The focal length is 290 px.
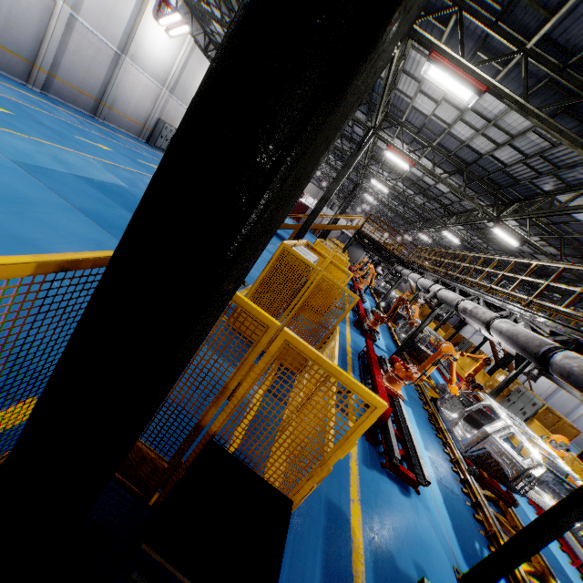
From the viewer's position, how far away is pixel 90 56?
52.8 ft

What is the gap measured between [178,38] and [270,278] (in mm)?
22963

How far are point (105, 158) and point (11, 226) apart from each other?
346 inches

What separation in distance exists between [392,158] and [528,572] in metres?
15.5

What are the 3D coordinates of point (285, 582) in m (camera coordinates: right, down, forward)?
(-0.06, 2.92, 2.93)

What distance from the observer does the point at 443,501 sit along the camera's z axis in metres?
5.91

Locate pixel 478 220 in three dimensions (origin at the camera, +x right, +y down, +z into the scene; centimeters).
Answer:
(1053, -397, 1639)

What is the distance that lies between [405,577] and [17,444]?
479 centimetres

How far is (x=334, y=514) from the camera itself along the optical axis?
13.1 ft

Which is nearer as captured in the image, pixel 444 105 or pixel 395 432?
pixel 395 432

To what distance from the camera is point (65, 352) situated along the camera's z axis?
4.26 ft

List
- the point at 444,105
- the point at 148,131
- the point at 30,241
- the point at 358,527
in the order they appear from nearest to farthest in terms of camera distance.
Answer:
the point at 358,527 → the point at 30,241 → the point at 444,105 → the point at 148,131

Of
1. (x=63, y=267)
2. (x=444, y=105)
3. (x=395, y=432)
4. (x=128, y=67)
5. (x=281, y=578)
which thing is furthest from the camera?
(x=128, y=67)

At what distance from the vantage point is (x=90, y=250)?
5.77 meters

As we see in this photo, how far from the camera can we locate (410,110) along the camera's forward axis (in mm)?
13023

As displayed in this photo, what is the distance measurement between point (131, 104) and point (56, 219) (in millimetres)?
19154

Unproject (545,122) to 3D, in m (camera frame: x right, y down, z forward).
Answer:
(6.25, -4.16, 7.18)

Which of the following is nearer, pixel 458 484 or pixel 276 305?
pixel 276 305

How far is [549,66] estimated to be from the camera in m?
6.94

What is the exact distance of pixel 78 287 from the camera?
468 centimetres

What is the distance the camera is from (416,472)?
5695 millimetres

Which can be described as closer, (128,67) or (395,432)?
(395,432)

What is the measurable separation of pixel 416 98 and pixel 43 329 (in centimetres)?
1433
